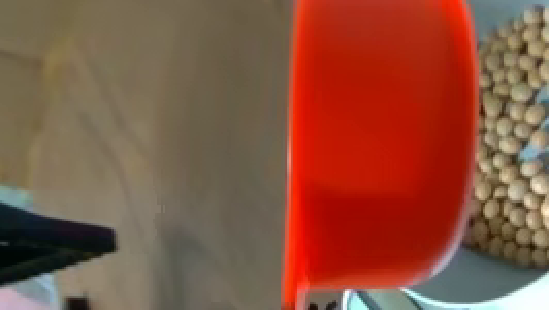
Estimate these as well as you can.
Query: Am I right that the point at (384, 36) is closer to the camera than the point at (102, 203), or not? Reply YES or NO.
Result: YES.
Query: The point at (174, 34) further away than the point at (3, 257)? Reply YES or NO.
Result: YES.
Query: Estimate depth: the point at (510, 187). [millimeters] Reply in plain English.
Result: The camera is 226 millimeters from the point at (510, 187).
